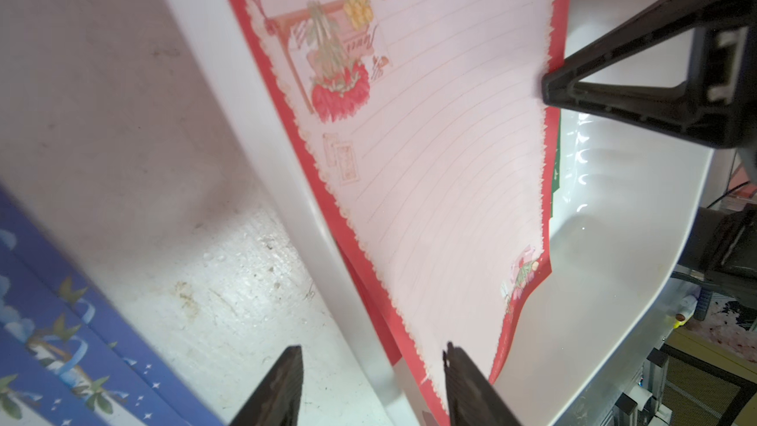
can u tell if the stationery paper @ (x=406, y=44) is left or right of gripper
I'm going with right.
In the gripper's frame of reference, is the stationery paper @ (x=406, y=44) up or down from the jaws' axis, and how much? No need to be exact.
About 9 cm up.
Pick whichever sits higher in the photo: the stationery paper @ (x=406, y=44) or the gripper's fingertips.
The stationery paper @ (x=406, y=44) is higher in the photo.
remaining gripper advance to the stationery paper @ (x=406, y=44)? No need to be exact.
It's 7 cm.
